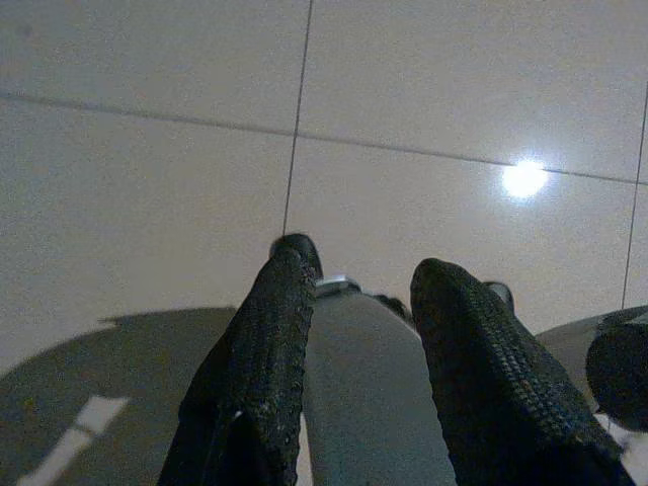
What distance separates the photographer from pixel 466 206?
2.235ft

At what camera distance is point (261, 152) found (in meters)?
0.65

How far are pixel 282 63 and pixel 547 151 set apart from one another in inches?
18.93

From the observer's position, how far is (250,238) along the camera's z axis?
641mm

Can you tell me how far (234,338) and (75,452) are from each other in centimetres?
71.4

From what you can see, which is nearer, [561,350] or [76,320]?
[561,350]

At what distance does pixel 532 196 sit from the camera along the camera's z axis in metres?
0.70

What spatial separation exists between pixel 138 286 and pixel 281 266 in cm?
59.6

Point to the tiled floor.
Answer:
[152,181]

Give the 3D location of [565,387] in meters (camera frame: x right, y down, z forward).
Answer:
(0.037, 0.022, 0.062)

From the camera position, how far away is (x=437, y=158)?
68.4 centimetres

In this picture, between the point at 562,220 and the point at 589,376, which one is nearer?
the point at 589,376

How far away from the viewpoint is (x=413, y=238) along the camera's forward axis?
2.199ft

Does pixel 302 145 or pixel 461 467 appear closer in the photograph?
pixel 461 467

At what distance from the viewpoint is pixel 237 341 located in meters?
0.07

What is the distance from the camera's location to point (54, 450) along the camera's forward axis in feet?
1.98

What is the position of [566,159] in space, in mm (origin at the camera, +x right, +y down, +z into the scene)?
(426, -149, 721)

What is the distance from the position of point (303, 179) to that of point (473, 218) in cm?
29.1
